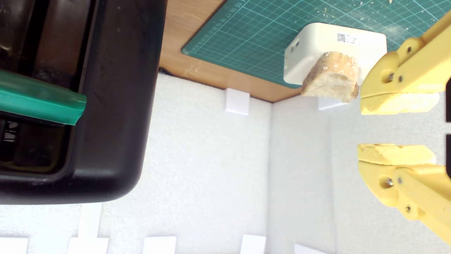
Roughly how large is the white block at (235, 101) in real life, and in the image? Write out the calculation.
Actual span ≈ 7.1 cm
Endpoints: (225, 100), (249, 103)
Apparent span = √((249 − 225)² + (103 − 100)²) = 24 px
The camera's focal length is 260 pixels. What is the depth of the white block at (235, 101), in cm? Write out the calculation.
Distance = focal length × actual span ÷ apparent span = 260 × 7.1 ÷ 24 = 76.9 cm
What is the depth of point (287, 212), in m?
0.668
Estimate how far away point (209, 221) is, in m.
0.652
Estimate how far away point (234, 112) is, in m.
0.707
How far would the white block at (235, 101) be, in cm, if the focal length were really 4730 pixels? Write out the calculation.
Distance = focal length × actual span ÷ apparent span = 4730 × 7.1 ÷ 24 = 1399.3 cm
